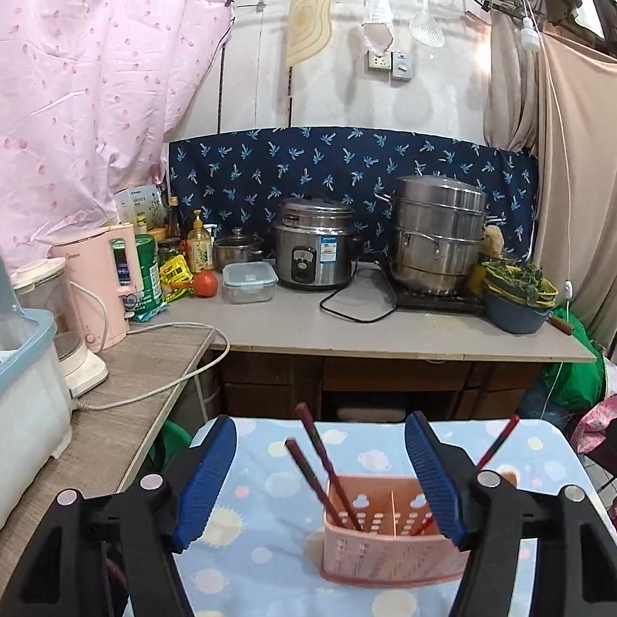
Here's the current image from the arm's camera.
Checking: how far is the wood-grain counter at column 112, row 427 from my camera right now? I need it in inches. 15.2 inches
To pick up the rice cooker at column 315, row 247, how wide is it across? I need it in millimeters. 233 millimeters
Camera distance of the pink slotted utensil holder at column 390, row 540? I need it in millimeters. 208 millimeters
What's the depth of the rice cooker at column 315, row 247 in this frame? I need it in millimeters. 872 millimeters
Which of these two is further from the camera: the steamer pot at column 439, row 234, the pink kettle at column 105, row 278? The steamer pot
